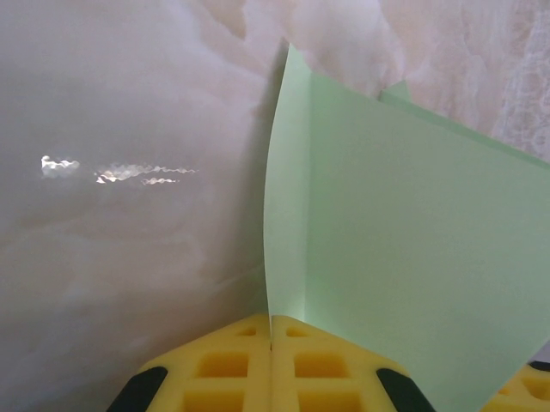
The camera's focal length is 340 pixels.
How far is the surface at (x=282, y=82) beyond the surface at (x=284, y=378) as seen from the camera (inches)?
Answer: 1.2
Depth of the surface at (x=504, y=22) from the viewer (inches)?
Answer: 7.9
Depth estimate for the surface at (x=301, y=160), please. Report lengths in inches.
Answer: 4.0
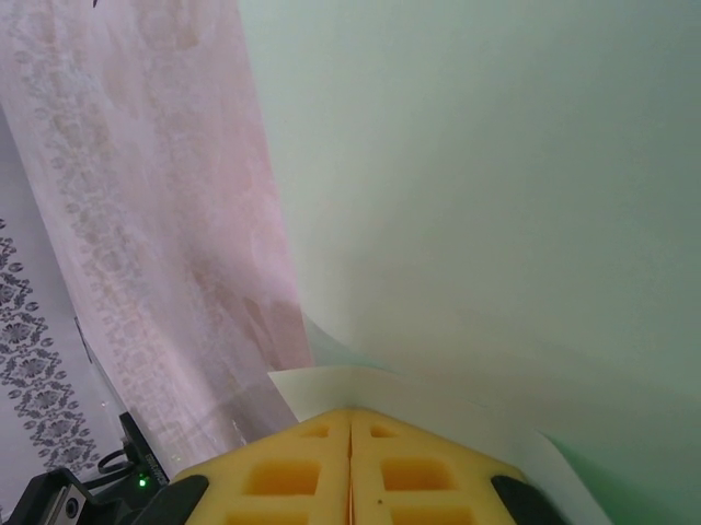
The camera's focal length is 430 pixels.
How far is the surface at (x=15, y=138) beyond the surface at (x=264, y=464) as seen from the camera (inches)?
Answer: 13.7
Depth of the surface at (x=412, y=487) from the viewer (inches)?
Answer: 2.8
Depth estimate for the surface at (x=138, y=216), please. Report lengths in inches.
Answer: 6.9
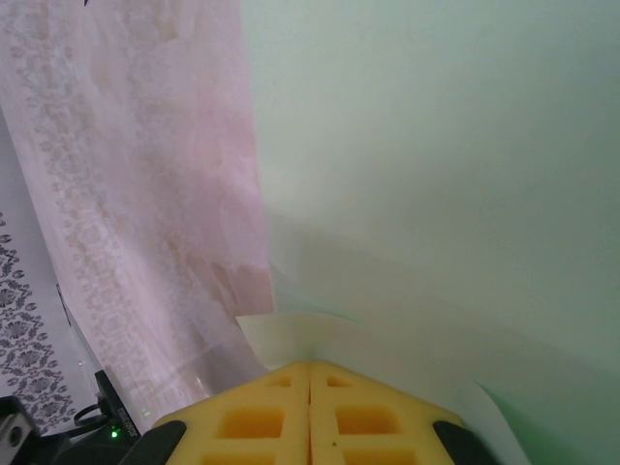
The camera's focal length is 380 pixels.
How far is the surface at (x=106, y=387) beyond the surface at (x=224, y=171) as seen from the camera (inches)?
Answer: 12.1
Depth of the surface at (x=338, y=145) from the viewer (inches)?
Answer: 2.7
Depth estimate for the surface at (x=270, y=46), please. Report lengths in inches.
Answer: 2.9
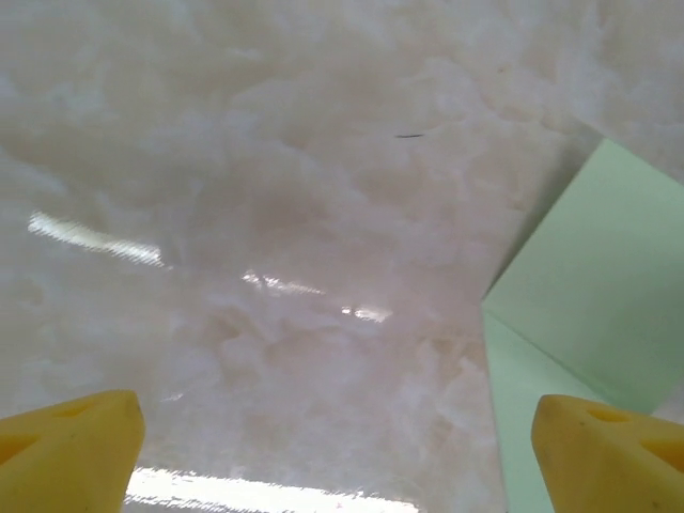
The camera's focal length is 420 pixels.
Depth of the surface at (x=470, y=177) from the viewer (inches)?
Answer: 7.6
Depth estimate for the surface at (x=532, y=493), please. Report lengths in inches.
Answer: 8.1
